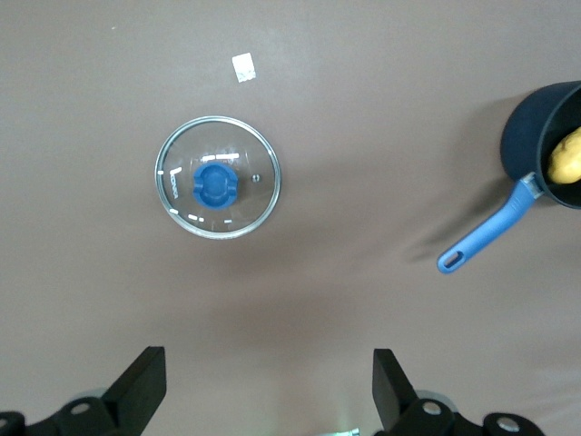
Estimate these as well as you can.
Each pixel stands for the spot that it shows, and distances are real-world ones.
From the spot at pixel (202,415) to the spot at pixel (261,261) it is 309 mm.
The distance between the lens and the spot at pixel (74,260) is 506 mm.
The 3D distance between the spot at pixel (258,104) and the spot at pixel (324,57) comes to 106 mm.
The camera sees the spot at pixel (202,415) at a depth of 609 mm.
Of the spot at pixel (258,104) and the spot at pixel (164,331), the one sitting further away is the spot at pixel (164,331).
The camera is separated from the spot at pixel (324,57) by 457 mm.
